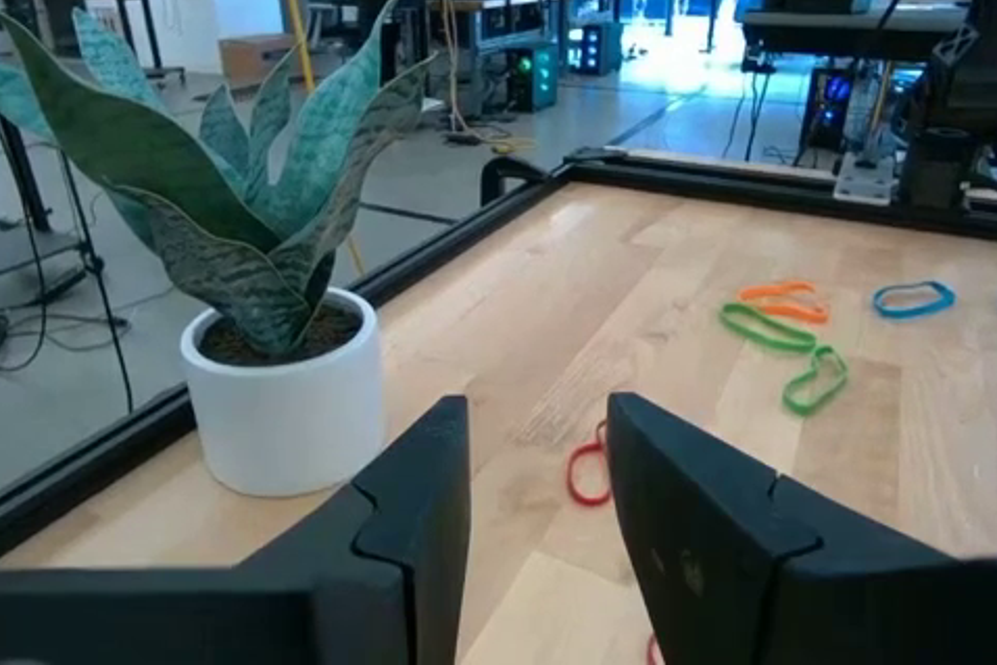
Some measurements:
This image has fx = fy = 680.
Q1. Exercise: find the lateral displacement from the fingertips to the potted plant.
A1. 0.105 metres left

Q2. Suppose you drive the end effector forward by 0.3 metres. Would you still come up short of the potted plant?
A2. No

